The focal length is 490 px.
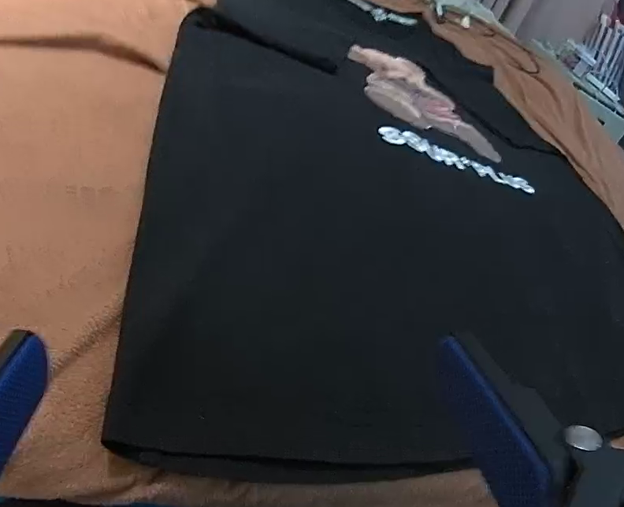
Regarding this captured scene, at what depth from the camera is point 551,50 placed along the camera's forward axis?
166.8 centimetres

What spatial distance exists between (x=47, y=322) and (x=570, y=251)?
0.431 meters

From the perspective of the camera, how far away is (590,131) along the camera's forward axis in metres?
0.825

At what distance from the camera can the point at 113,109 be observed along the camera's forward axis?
0.942 ft

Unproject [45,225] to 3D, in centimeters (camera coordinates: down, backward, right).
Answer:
(-1.1, -20.4, -12.5)

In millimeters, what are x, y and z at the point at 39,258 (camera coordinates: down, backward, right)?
(5, -192, -120)

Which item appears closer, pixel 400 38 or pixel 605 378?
pixel 605 378

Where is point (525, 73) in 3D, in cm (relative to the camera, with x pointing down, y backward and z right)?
(-33.5, -84.3, 43.2)

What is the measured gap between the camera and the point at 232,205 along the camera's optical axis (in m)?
0.258

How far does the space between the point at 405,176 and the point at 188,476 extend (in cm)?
27.5

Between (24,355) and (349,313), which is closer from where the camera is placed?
(24,355)

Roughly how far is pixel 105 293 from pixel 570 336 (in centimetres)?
31.1

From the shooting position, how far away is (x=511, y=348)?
27.9cm

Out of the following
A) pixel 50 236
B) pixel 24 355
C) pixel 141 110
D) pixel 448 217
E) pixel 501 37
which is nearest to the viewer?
pixel 24 355

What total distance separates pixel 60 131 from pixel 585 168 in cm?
71.6

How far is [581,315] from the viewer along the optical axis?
1.131ft

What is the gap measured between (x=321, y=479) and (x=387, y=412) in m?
0.044

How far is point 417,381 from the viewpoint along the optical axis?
228 millimetres

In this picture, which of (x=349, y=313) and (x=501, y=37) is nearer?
(x=349, y=313)

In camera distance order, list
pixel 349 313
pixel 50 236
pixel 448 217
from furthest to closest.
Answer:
pixel 448 217 > pixel 349 313 > pixel 50 236

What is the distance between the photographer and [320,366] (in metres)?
0.210

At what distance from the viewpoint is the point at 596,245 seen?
45.7 cm

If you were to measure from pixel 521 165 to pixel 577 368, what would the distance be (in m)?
0.296
